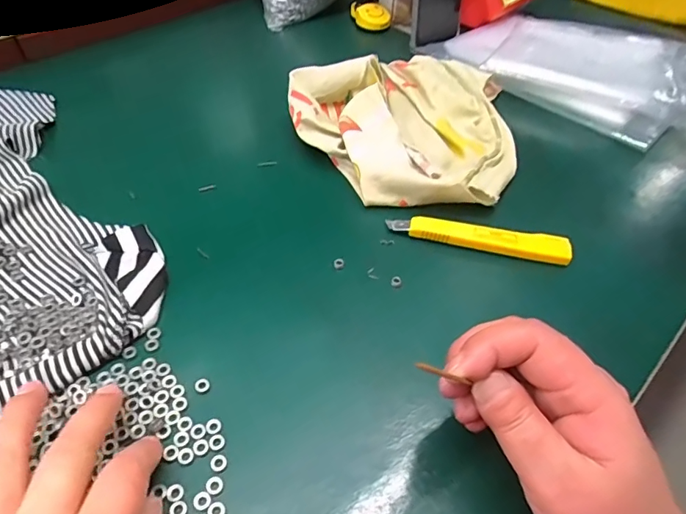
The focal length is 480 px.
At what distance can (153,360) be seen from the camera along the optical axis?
278mm

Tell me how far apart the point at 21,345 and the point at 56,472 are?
115mm

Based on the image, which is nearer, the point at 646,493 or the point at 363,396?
the point at 646,493

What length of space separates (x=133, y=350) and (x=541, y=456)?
223 millimetres

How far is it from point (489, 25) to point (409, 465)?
54.6cm

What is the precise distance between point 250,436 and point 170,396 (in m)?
0.051

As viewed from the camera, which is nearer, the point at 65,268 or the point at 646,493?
the point at 646,493

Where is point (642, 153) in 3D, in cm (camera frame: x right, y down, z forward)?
(27.5, -9.5, 44.3)

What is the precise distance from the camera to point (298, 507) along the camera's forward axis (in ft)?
0.760

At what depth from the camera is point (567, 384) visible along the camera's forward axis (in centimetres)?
19.7

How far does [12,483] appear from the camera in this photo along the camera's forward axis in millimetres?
184

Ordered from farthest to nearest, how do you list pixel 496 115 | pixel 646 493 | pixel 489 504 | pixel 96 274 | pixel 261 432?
pixel 496 115 → pixel 96 274 → pixel 261 432 → pixel 489 504 → pixel 646 493

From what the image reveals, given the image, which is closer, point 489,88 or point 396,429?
point 396,429

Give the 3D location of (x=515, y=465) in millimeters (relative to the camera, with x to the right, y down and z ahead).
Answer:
(72, 87, 201)

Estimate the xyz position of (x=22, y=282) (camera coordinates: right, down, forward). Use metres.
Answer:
(-0.209, 0.017, 0.314)

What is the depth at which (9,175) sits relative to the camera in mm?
377

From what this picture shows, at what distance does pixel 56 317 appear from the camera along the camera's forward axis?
294mm

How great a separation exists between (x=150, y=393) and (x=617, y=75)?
533 mm

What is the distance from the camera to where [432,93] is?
44.8 centimetres

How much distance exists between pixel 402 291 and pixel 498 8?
45.0 centimetres

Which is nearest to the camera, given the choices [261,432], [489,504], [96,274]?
[489,504]

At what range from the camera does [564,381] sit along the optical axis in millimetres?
197

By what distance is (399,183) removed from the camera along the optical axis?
366 millimetres
